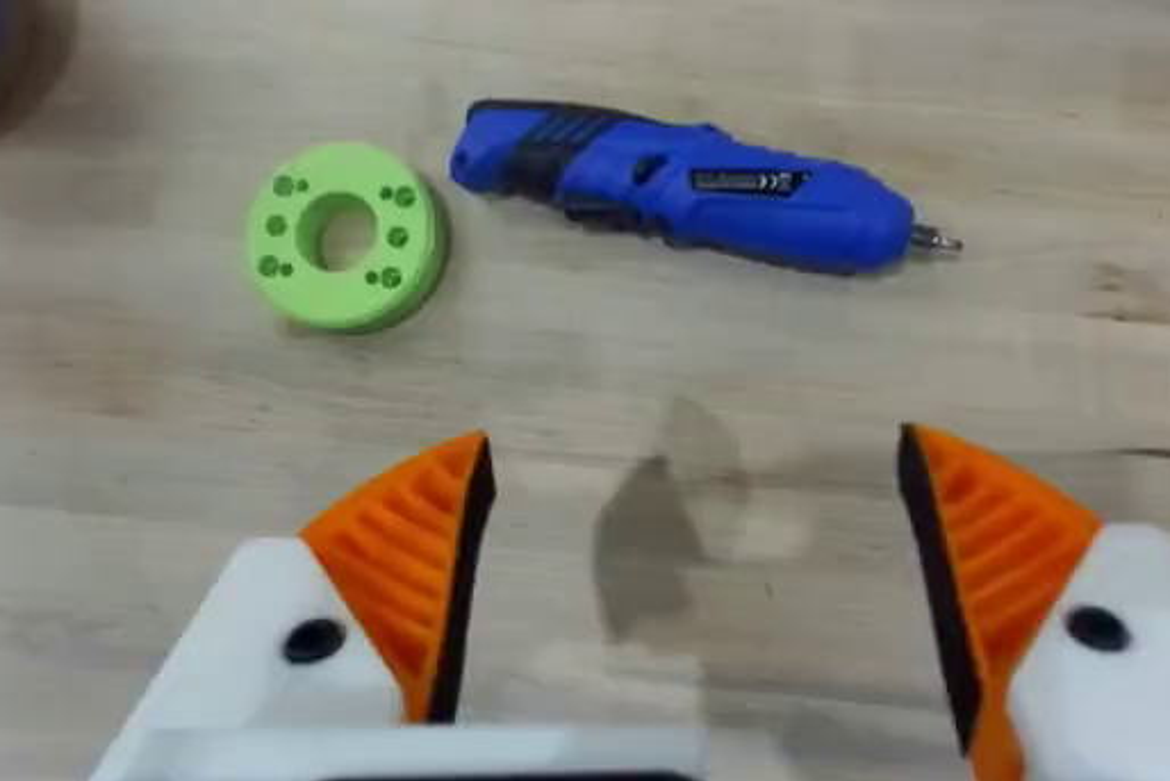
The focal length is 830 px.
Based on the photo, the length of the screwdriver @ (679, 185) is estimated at 22.1cm.
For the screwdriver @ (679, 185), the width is 5.0cm.
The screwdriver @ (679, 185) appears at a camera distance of 35.0cm.
